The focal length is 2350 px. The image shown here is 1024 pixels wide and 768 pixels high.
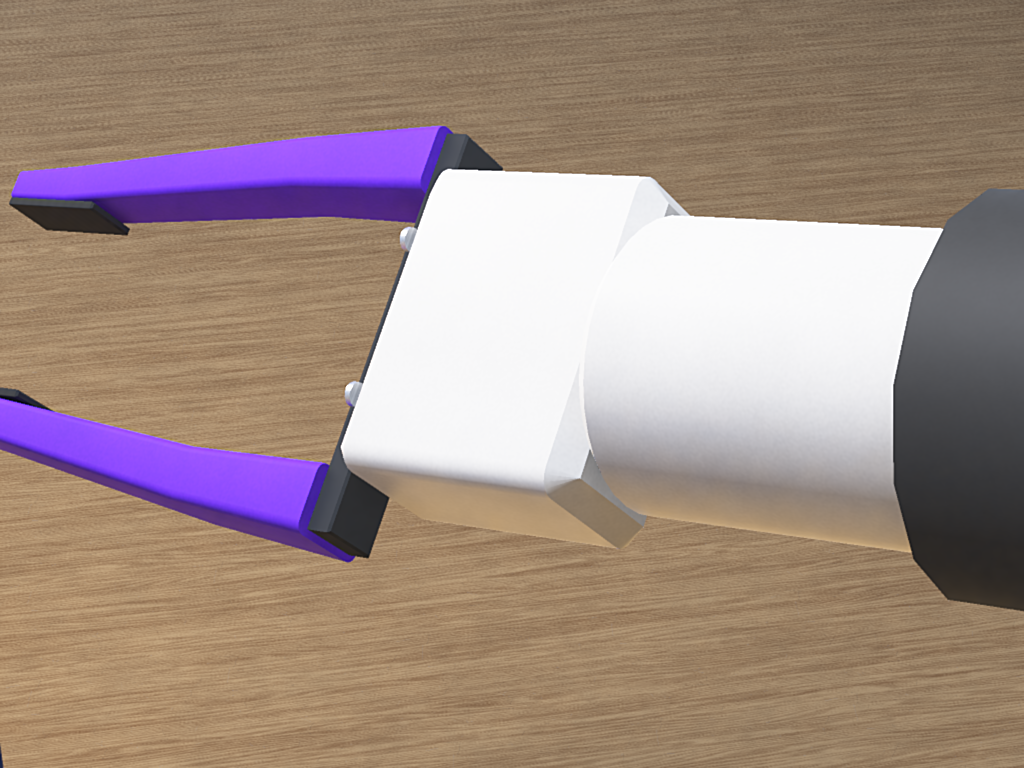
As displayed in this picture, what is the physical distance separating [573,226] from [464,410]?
4.1 cm

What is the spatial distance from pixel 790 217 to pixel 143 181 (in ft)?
8.754

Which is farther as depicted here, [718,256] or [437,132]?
[437,132]

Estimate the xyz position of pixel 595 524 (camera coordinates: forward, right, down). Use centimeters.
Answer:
(43.6, 1.5, 2.6)

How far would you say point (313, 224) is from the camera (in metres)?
3.168

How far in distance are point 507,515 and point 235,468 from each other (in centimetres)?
6.2

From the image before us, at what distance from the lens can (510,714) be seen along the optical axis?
211.2cm

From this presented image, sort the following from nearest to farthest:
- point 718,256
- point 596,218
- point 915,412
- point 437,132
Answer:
point 915,412 < point 718,256 < point 596,218 < point 437,132

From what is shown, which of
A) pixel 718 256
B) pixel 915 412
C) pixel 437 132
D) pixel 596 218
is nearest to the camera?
pixel 915 412

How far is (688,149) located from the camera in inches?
133.57

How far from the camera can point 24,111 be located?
3.607m

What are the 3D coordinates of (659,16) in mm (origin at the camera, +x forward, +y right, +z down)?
(3967, 249, -620)

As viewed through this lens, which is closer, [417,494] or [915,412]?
[915,412]

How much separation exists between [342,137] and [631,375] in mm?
116

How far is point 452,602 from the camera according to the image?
228.7cm

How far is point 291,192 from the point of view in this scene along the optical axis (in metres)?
0.506

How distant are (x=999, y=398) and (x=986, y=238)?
1.16 inches

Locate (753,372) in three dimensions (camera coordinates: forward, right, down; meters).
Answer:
(0.396, 0.041, -0.002)

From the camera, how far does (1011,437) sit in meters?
0.362

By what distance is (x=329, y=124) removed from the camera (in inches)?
138.70

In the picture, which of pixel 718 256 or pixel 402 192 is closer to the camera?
pixel 718 256

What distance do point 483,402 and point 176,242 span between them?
2.728 meters

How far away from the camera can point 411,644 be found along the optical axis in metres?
2.220
